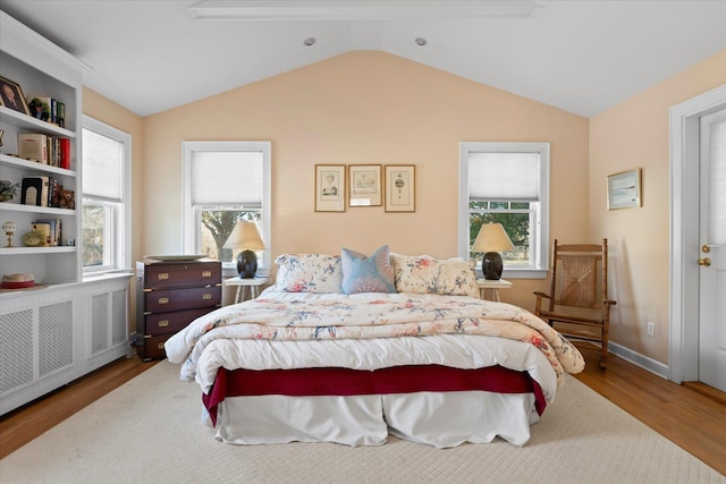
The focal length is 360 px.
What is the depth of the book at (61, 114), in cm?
276.8
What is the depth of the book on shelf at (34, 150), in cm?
258.8
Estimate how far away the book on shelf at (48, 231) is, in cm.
273.4
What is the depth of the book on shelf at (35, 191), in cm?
257.2
